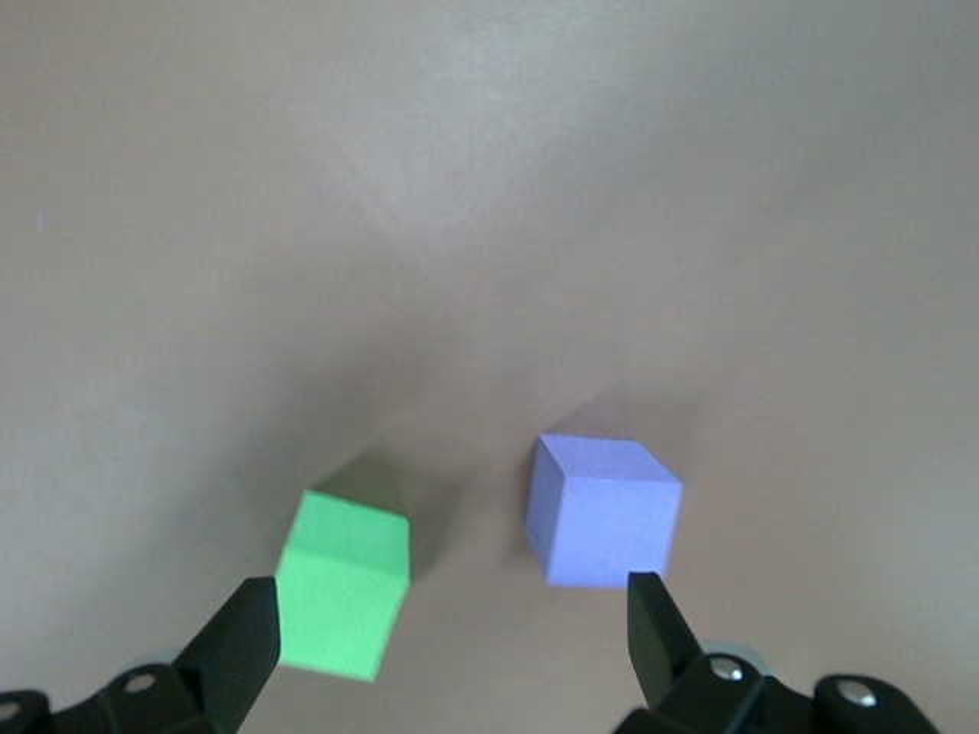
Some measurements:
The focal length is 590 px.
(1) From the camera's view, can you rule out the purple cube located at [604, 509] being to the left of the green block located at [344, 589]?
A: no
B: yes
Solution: B
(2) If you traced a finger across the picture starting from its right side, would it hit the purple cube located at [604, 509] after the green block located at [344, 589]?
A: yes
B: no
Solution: B
